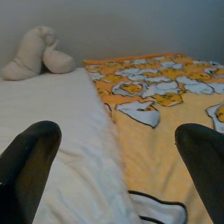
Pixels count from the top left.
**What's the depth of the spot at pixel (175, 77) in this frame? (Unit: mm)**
918 millimetres

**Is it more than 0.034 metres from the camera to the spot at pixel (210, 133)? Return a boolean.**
True

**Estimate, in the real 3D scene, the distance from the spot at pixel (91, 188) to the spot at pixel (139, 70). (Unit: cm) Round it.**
85 centimetres

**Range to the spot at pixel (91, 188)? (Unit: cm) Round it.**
36 centimetres

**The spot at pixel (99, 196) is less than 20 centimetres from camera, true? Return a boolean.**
False

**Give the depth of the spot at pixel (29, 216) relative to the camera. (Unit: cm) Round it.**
7 centimetres

